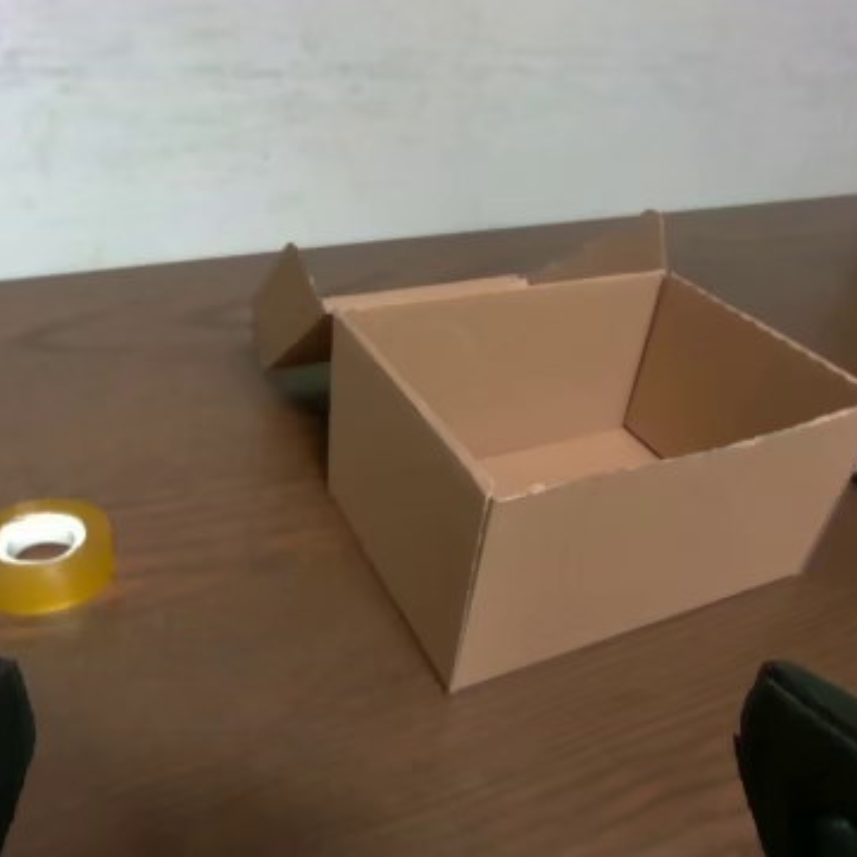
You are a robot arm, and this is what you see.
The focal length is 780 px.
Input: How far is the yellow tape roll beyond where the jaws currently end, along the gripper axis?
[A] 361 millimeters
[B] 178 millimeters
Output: [B] 178 millimeters
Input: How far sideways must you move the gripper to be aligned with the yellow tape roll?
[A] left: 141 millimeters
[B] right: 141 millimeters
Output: [A] left: 141 millimeters
